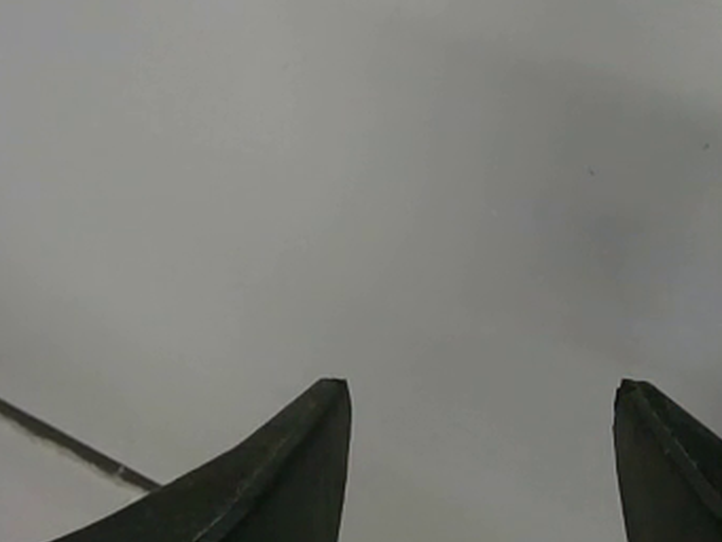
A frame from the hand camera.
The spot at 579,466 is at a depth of three hundred thirty-two millimetres.
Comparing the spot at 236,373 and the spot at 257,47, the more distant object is the spot at 236,373.
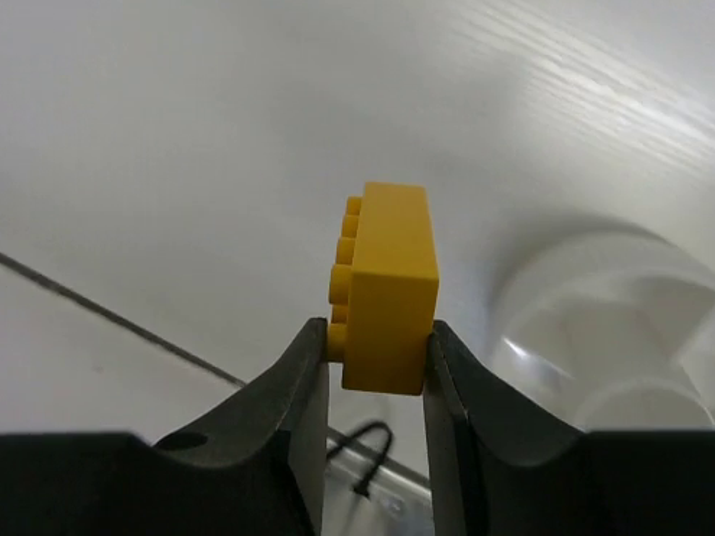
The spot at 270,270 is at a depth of four hundred four millimetres.
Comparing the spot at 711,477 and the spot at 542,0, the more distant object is the spot at 542,0.
